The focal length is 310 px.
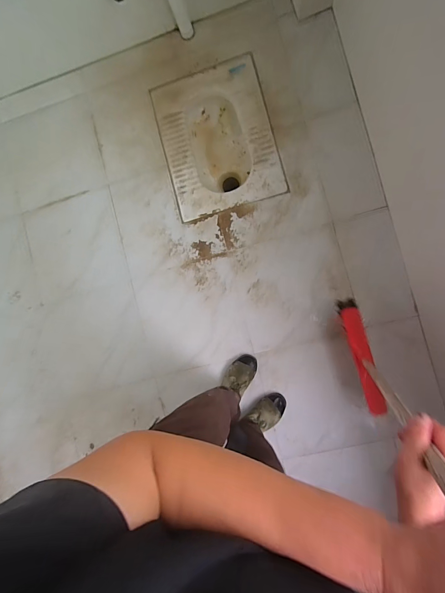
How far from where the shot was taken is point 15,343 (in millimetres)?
1318

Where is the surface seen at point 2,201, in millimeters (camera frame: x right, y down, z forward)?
(-929, -401, 1334)

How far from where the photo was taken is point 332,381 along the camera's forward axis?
113.1 cm

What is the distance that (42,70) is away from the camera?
1.24 meters

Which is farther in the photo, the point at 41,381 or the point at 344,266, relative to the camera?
the point at 41,381

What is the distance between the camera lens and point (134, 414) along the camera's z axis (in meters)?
1.24

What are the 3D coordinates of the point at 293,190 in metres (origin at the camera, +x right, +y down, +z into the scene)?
(0.268, -0.398, 1.158)

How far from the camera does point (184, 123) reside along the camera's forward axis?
126.5cm

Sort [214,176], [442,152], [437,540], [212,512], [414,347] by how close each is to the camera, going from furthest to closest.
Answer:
[214,176] > [414,347] > [442,152] > [212,512] > [437,540]

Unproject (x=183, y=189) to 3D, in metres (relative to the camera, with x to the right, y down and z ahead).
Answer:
(-0.154, -0.422, 1.227)

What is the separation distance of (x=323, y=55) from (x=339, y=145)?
1.139ft

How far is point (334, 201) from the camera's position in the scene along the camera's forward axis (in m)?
1.13

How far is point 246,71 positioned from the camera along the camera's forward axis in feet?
3.91

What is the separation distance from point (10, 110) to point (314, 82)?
1.25m

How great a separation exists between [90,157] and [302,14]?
0.97 m

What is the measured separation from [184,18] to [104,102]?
0.44 metres

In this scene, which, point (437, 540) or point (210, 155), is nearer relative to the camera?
point (437, 540)

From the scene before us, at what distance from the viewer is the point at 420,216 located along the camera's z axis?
990 mm

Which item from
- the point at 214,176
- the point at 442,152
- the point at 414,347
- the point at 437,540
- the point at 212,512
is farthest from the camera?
the point at 214,176

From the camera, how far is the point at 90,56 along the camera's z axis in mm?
1239

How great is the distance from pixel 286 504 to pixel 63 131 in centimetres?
153.9

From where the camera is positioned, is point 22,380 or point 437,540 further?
point 22,380

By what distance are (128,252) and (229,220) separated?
42.2 cm
